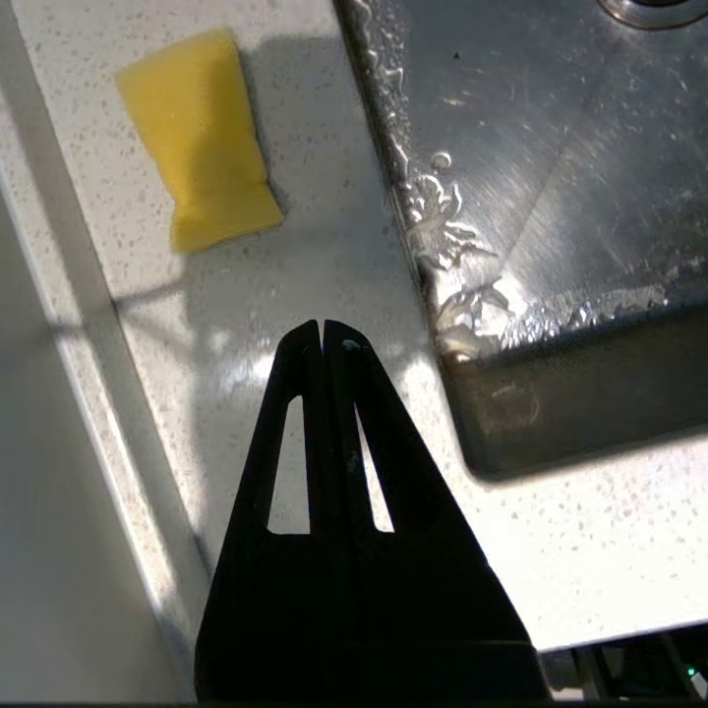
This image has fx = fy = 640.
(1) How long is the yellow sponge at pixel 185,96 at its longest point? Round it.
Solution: 10 centimetres
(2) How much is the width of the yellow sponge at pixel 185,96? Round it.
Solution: 5 centimetres
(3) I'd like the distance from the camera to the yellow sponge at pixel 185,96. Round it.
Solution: 31 centimetres
